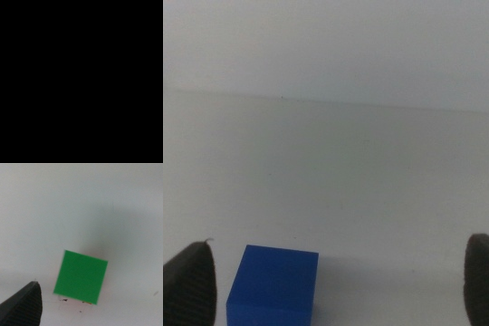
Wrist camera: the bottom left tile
(1) Check the distance from my fingertips to the green cube at <81, 276>.
Solution: roughly 3.3 inches
